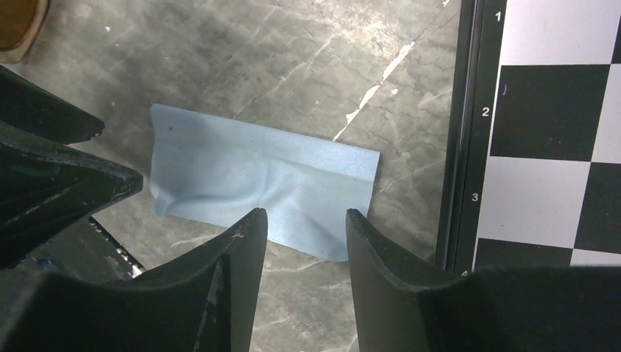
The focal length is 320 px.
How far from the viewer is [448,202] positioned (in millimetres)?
136

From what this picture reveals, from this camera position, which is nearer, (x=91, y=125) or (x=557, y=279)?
(x=557, y=279)

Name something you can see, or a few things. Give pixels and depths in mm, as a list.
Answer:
- flat light-blue cloth (257, 172): 181 mm
- chessboard (557, 132): 121 mm

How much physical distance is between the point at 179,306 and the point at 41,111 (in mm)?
176

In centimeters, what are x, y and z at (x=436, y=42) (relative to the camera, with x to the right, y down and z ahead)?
(5.5, -6.1, 14.5)

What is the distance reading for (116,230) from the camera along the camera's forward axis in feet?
0.72

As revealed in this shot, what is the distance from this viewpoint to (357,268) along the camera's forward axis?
0.10 meters

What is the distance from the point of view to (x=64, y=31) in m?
0.20

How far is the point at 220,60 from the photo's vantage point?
0.17 m

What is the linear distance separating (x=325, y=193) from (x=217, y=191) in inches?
2.66

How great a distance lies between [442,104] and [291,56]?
0.260ft

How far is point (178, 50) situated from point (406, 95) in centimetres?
12.9

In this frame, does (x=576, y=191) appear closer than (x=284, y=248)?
Yes

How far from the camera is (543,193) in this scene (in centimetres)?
12.6

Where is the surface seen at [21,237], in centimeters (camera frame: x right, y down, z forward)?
(-12.6, 2.7, 13.5)

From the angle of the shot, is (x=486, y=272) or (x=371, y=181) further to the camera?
(x=371, y=181)

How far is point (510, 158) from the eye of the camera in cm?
12.7

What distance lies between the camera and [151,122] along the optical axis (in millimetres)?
195
